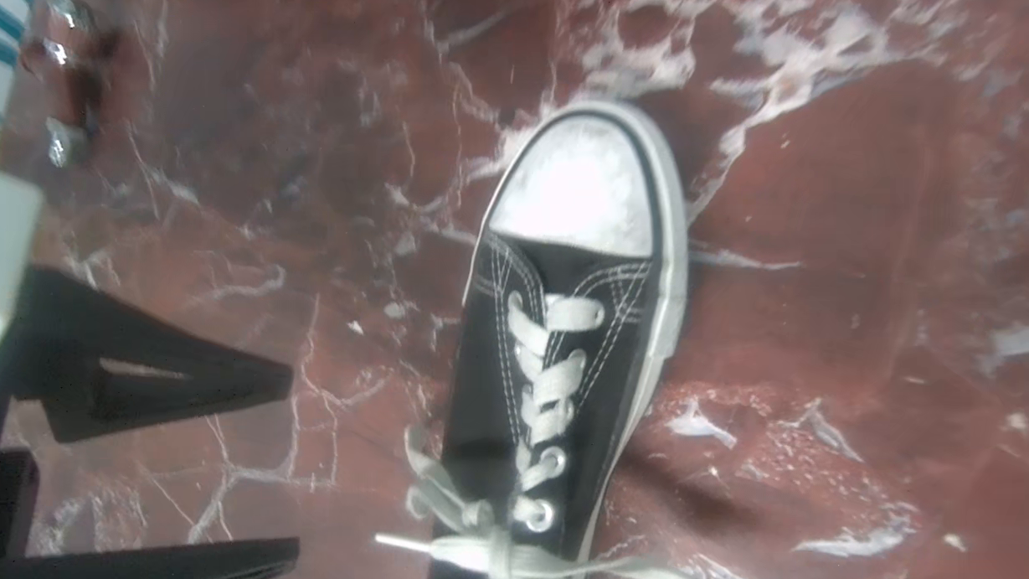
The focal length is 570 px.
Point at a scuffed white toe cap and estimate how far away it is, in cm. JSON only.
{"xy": [571, 198], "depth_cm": 20.4}
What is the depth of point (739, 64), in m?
0.226
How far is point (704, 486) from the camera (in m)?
0.213
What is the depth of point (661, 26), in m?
0.243
